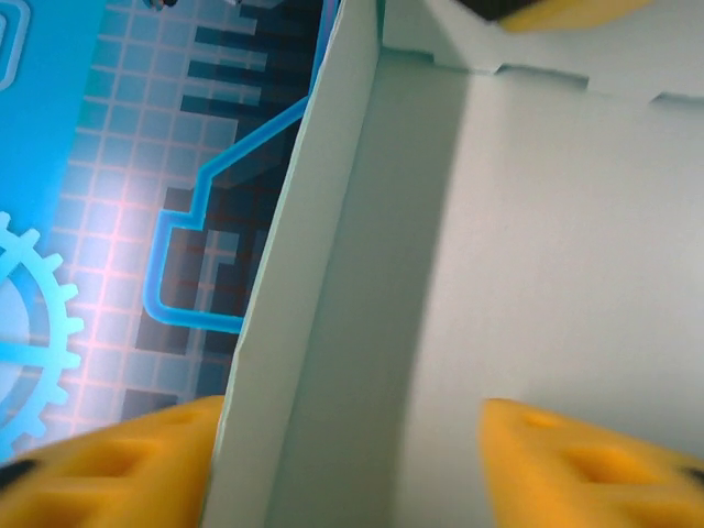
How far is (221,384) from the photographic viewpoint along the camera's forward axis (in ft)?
1.443

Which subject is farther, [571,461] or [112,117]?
[112,117]

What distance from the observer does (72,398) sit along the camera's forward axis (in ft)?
1.407

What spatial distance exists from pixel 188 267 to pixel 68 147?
0.189 m

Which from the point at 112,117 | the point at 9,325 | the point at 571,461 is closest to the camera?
the point at 571,461

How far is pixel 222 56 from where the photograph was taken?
0.491m

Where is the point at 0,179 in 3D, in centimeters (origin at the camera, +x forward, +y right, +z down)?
(45.2, -37.5, -8.9)

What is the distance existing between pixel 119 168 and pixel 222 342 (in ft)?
0.727

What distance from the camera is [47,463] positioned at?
63 millimetres

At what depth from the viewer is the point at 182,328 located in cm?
44.6

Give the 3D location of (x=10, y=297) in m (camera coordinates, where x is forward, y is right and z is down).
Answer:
(0.437, -0.353, 0.035)

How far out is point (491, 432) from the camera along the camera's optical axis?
0.283 feet

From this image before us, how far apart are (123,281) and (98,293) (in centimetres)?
2.8

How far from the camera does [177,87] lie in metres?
0.482

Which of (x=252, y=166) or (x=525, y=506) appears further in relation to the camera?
(x=252, y=166)

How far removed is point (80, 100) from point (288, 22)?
0.251m

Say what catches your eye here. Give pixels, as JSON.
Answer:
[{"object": "raised box wall", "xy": [330, 330]}]

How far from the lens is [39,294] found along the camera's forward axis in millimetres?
440
